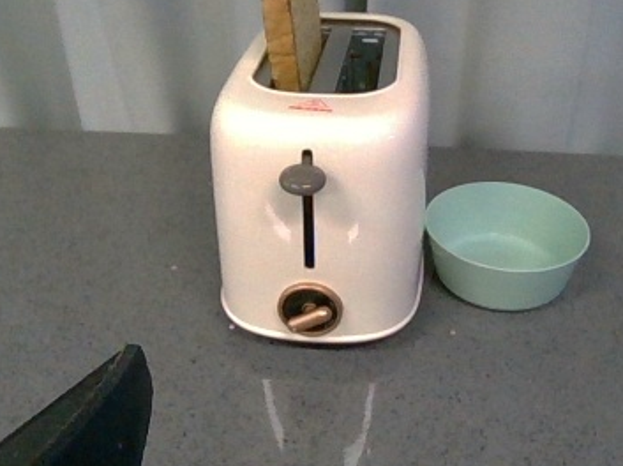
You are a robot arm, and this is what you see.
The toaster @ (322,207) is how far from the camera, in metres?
roughly 0.39 m
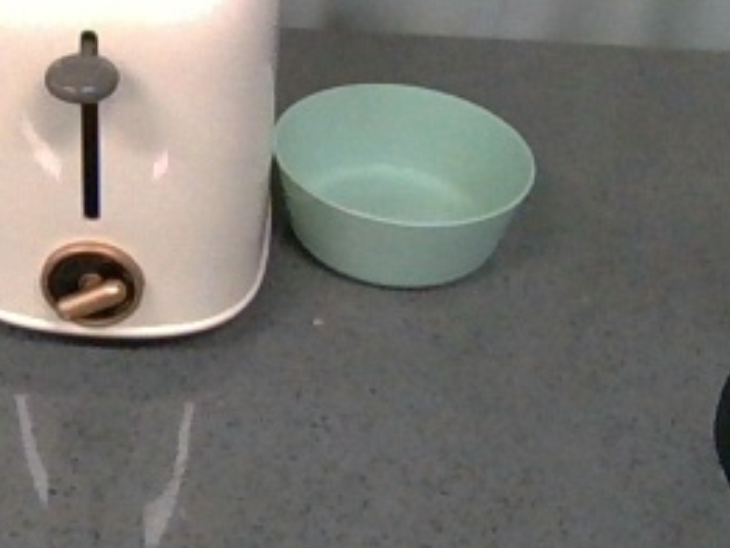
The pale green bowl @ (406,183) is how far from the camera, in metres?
roughly 0.58 m
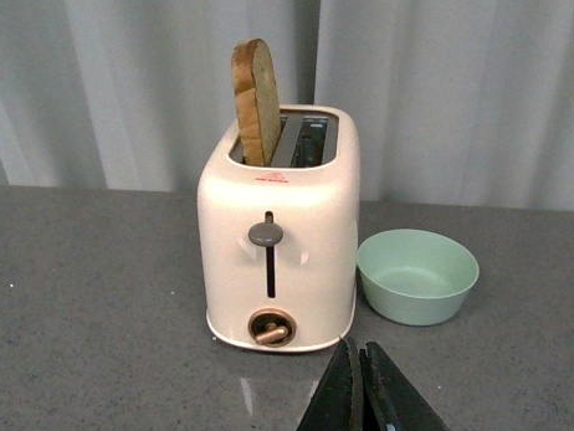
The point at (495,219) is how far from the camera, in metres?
roughly 0.66 m
